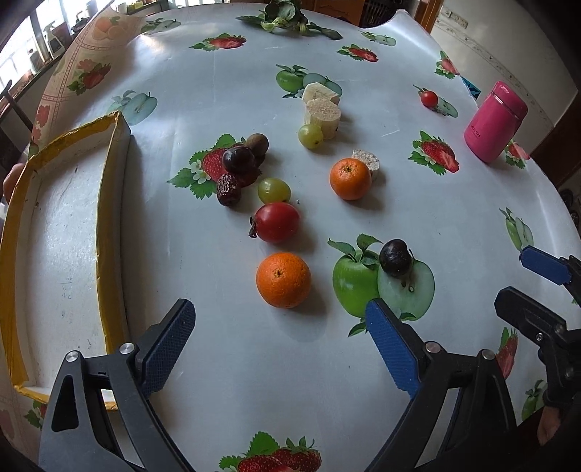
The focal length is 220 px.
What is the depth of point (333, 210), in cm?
18.3
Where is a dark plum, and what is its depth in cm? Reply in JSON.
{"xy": [396, 257], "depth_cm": 14.7}
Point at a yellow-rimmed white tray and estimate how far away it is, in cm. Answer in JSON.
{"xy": [106, 203], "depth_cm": 14.0}
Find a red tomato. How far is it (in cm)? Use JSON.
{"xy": [277, 222], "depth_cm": 15.1}
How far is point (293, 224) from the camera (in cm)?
15.6
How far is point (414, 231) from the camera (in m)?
0.175
